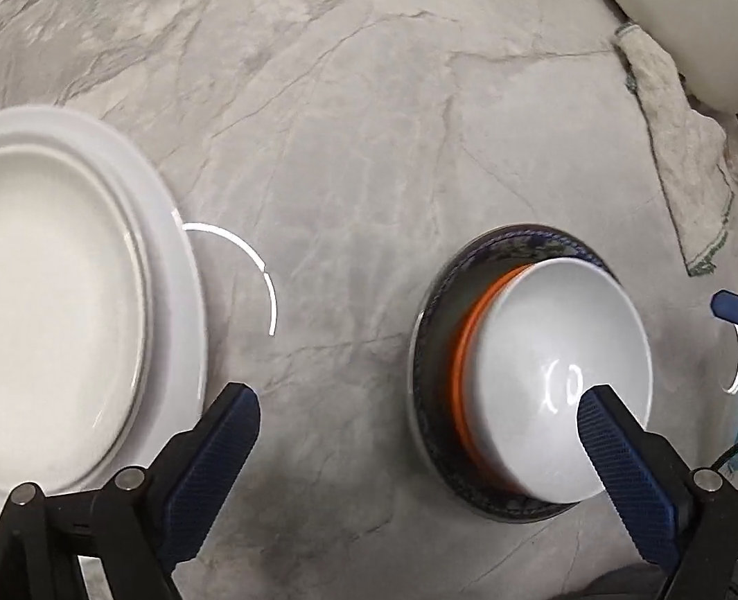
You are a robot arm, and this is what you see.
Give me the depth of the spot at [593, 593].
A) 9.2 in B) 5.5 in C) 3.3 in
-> A) 9.2 in
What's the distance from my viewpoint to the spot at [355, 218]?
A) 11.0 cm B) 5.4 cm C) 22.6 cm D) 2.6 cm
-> C) 22.6 cm
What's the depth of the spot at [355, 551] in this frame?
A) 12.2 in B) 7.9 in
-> B) 7.9 in
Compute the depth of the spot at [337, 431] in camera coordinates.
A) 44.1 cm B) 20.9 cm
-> B) 20.9 cm
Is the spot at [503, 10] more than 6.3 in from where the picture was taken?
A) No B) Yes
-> B) Yes
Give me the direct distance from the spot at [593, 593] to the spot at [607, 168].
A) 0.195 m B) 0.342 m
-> B) 0.342 m
